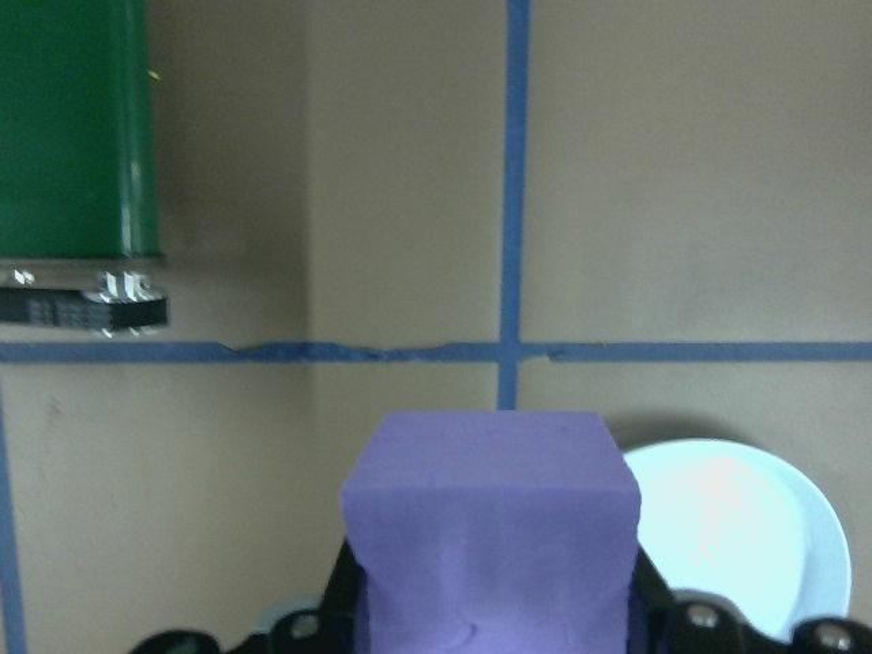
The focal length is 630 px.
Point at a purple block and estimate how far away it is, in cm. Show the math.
Pixel: (492, 521)
Edge pixels: (348, 532), (635, 532)
Apparent size = 635 - 348 = 287 px
Physical size ≈ 5.7 cm
Depth = focal length * physical size / apparent size = 630 * 5.7 / 287 = 12.5 cm
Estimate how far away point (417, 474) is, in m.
0.13
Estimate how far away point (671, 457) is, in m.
0.32
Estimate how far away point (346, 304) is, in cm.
29.3
